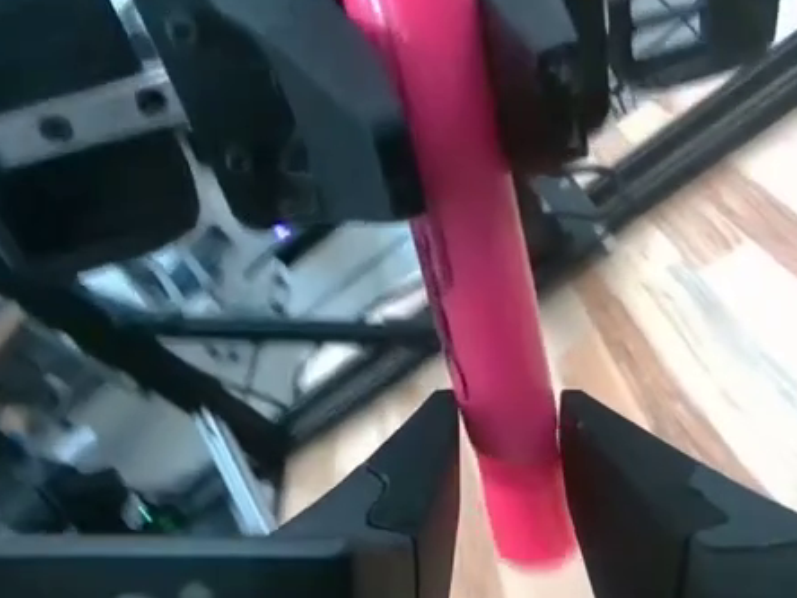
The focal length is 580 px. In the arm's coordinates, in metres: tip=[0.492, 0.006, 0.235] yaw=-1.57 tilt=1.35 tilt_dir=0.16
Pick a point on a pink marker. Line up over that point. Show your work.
Pink marker: at (417, 18)
Spot straight below the gripper: (510, 408)
Gap right in the image: about 0.026 m (measured parallel to the ground, though from here the point appears left of the landing spot)
Gap up in the image: about 0.005 m
Image right, in the arm's axes = (cos(yaw), sin(yaw)) = (cos(-1.57), sin(-1.57)) = (0.001, -1.000)
Image up, in the arm's axes = (-sin(yaw), cos(yaw)) = (1.000, 0.001)
Move = gap right * image right + gap up * image up = 0.026 * (0.001, -1.000) + 0.005 * (1.000, 0.001) = (0.005, -0.026) m
New position = tip + move = (0.492, 0.006) + (0.005, -0.026) = (0.497, -0.020) m
Distance to move = sqrt(0.005^2 + (-0.026)^2) = 0.026 m
Already lined up (within 0.02 m)? 0.026 >= 0.02, so no
